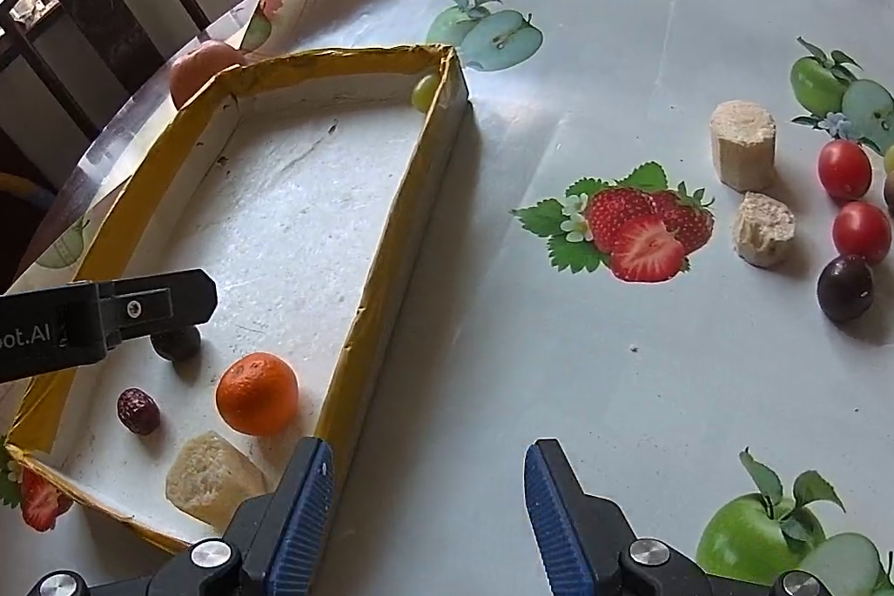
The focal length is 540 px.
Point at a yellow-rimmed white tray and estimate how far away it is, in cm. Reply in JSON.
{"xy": [292, 184], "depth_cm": 31.6}
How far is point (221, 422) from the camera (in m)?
0.24
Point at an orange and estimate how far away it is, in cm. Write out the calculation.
Location: (258, 391)
Edges: (256, 352), (256, 436)
Size in pixels = 436 - 352 = 84 px
Actual size ~ 3.4 cm
Depth = focal length * actual size / size in pixels = 540 * 3.4 / 84 = 21.9 cm
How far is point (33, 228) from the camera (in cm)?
104.9
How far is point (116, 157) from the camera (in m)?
0.52
